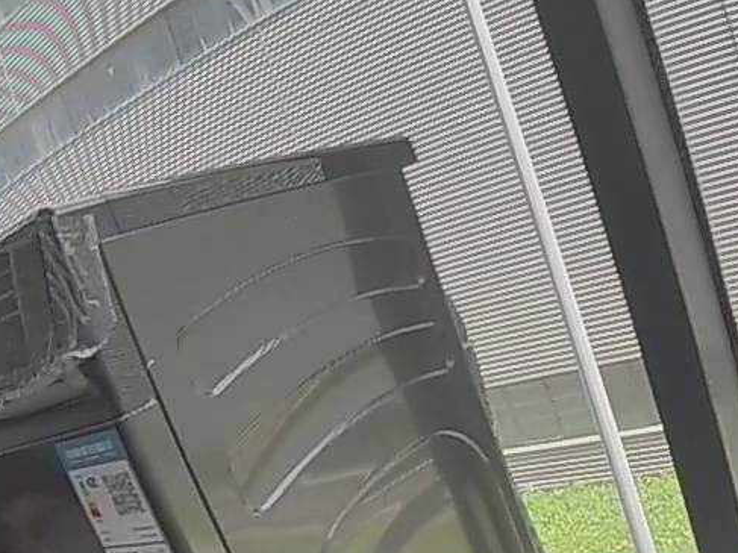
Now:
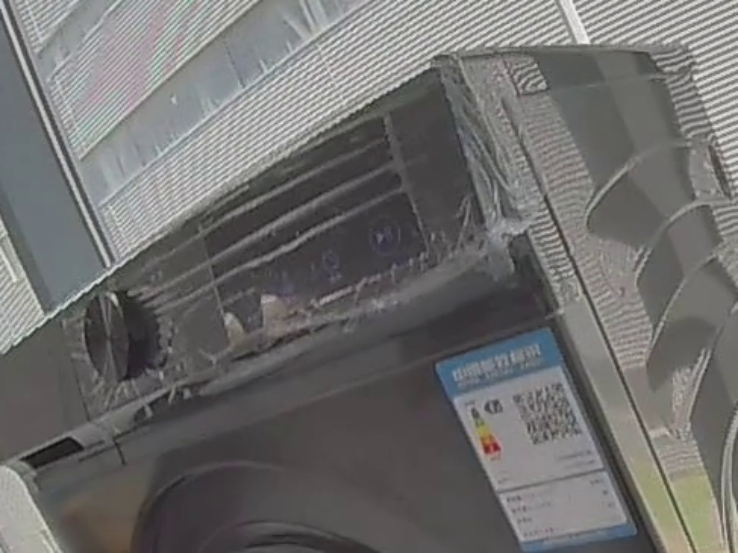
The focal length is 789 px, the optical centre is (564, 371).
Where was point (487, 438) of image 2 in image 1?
[92, 505]
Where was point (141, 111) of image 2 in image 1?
[6, 122]
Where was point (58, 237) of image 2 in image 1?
out of view
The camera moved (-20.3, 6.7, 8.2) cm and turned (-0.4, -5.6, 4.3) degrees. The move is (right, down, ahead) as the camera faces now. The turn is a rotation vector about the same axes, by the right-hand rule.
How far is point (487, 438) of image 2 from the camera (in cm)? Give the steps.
In image 1: (92, 505)
Lens distortion: too large to triangulate
Estimated depth ≈ 38.9 cm
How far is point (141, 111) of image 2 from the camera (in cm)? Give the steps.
In image 1: (6, 122)
Lens distortion: too large to triangulate
Estimated depth ≈ 130.7 cm
